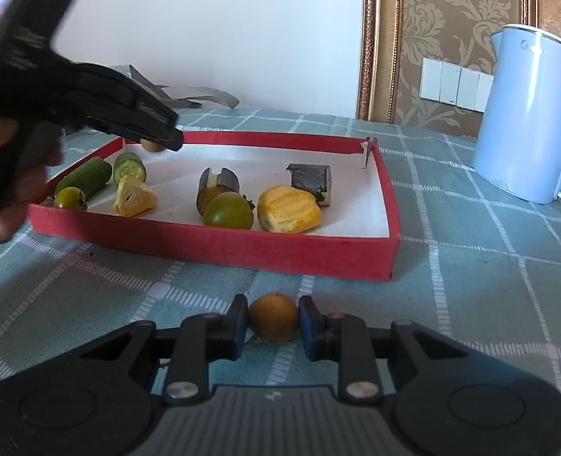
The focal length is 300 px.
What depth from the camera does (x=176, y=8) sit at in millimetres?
645

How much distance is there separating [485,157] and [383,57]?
320 mm

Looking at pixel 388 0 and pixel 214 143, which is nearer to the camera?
pixel 214 143

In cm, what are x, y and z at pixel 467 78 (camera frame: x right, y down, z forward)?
(40.1, -31.6, 51.0)

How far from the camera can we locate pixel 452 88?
0.533 m

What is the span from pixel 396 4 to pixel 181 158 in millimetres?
525

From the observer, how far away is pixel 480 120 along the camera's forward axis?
0.551 meters

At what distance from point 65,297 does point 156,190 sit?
0.148 meters

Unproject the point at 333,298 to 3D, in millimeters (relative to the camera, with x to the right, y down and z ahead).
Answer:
(33, 43, 184)

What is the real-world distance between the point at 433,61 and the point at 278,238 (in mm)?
583

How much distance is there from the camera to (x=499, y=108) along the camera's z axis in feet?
1.041

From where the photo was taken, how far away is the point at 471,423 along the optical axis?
0.133 feet

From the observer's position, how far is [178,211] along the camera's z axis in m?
0.257

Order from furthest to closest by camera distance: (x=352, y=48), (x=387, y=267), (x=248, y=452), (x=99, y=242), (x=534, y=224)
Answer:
(x=352, y=48) → (x=534, y=224) → (x=99, y=242) → (x=387, y=267) → (x=248, y=452)

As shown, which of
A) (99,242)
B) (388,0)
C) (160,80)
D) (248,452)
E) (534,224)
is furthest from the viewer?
(160,80)

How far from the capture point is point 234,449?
4.1 centimetres

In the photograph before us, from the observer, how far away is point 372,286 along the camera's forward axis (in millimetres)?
192

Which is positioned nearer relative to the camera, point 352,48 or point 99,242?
point 99,242

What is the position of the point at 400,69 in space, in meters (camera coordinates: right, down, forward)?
(0.253, -0.331, 0.547)

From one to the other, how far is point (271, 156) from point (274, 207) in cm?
13.6

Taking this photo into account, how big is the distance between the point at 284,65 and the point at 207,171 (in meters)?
0.565

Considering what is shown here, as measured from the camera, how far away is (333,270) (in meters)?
0.188

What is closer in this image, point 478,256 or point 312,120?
point 478,256
